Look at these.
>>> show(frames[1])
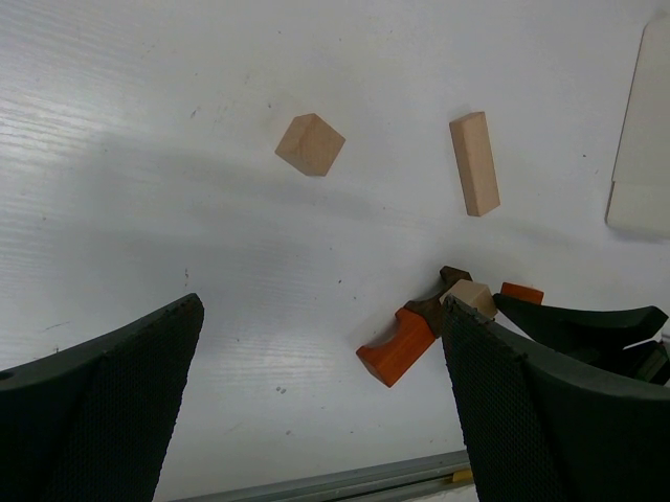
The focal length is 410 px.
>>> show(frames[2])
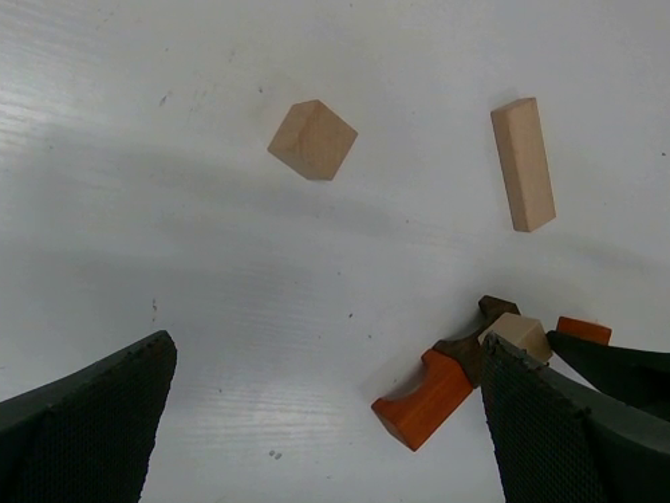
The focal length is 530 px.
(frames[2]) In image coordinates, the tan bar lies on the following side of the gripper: right.
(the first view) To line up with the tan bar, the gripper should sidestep right.
